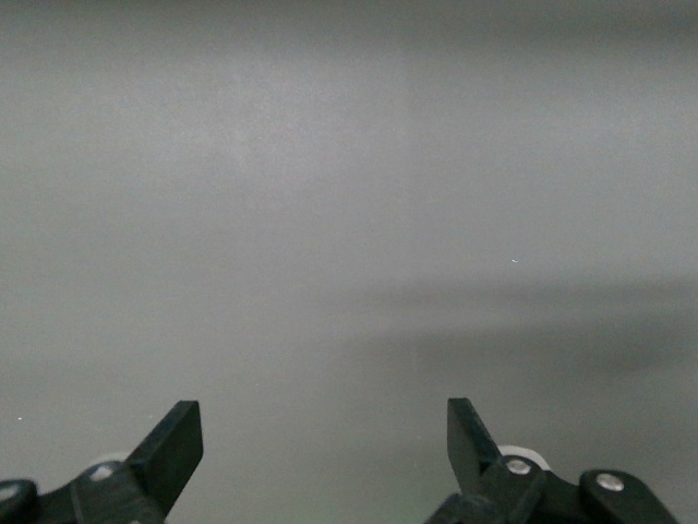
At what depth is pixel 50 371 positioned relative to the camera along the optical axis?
1.919 ft

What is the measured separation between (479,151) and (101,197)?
1.605 feet

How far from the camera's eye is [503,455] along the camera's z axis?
116mm

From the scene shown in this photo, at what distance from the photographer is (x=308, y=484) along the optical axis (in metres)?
0.618

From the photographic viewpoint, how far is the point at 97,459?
609 mm

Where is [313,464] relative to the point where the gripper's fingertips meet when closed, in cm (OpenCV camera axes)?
(-4.6, 22.5, 44.8)

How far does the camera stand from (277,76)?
20.45 inches

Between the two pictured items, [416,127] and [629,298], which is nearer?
[416,127]

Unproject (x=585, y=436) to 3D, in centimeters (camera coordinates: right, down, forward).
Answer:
(33.7, 24.6, 60.8)

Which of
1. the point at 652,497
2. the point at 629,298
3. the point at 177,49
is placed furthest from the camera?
the point at 629,298

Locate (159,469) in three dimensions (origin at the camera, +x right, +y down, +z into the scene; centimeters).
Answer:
(-5.5, 5.8, 12.0)

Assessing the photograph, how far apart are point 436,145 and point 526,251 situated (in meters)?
0.184

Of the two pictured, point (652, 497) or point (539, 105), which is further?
point (539, 105)

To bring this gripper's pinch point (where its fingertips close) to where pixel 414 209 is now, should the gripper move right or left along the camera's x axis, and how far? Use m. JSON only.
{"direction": "right", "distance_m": 0.091}

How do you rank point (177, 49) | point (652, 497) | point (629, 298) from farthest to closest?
point (629, 298) > point (177, 49) > point (652, 497)

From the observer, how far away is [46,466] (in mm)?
611

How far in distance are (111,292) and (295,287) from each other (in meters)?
0.248

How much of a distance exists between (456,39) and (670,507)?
734mm

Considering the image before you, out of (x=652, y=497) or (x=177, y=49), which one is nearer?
(x=652, y=497)

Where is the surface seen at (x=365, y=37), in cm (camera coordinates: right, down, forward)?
(1.6, -27.9, 51.3)

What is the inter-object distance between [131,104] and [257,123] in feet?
0.523

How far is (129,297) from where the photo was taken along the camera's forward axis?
567 millimetres

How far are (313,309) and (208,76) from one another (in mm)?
322

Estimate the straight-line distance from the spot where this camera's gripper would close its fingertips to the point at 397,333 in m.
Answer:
0.421

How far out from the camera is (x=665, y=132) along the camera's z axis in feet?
1.753

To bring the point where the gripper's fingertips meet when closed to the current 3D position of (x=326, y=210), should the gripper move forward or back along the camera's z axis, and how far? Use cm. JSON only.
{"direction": "forward", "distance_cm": 38.4}

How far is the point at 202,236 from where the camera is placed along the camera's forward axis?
0.553 metres
